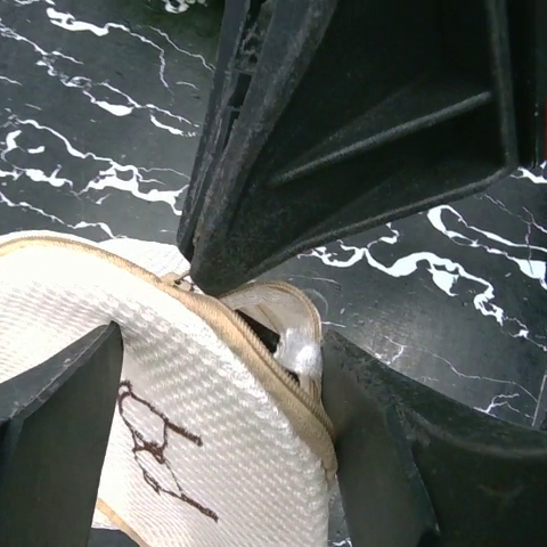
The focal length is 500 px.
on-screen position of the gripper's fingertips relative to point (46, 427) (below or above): Above.
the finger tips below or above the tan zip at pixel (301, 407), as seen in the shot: Above.
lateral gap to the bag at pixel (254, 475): 11 mm right.
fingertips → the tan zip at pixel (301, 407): 38 mm.
